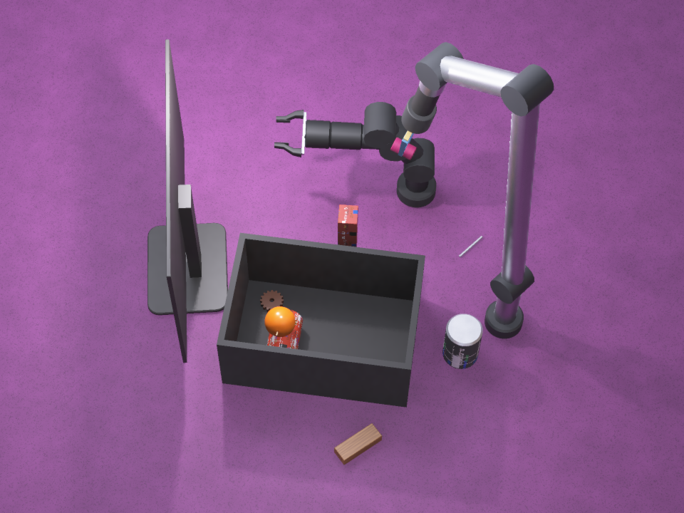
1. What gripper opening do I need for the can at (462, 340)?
0.07 metres.
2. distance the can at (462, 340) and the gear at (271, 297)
0.43 metres.
